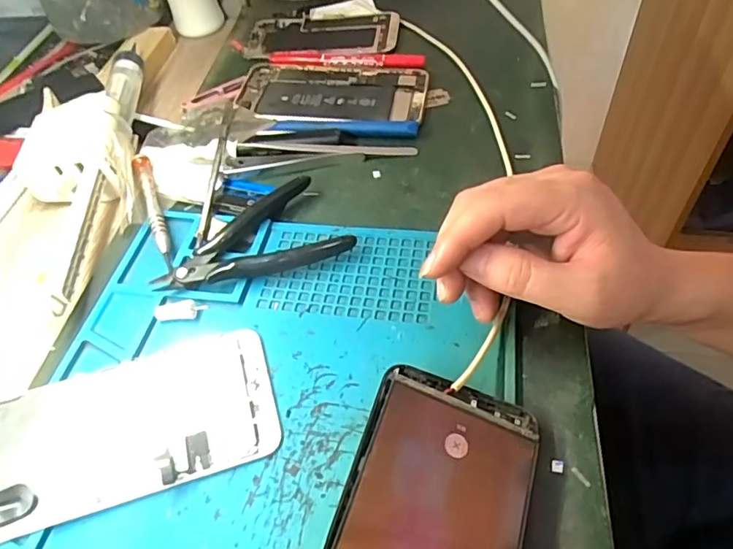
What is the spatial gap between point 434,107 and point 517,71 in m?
0.079

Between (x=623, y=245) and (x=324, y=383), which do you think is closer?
(x=623, y=245)

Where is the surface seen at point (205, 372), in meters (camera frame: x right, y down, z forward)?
(-0.087, 0.053, 0.289)

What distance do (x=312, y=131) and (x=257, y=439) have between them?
0.776 feet

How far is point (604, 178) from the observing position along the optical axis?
51.50 inches

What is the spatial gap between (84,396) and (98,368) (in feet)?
0.059

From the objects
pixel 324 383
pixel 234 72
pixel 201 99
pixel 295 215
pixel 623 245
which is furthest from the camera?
pixel 234 72

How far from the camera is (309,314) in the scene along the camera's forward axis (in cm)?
31.1

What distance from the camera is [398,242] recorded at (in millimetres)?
338

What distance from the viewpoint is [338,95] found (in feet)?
1.432

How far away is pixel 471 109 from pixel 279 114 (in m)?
0.151

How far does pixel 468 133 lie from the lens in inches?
15.92

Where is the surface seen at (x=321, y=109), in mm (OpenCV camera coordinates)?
(-36, -131, 424)

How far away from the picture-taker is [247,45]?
0.513m

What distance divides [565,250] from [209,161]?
0.263 metres

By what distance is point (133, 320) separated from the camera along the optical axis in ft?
1.032

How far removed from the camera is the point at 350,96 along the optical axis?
0.434 m

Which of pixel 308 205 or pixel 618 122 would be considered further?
pixel 618 122

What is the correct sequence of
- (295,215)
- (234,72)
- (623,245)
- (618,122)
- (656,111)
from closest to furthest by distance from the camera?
(623,245) < (295,215) < (234,72) < (656,111) < (618,122)

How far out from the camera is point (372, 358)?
28.8 centimetres

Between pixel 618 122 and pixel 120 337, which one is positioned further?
pixel 618 122

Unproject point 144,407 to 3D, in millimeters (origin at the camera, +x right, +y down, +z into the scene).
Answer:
(-116, 70, 279)

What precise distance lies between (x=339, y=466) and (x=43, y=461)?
144 mm
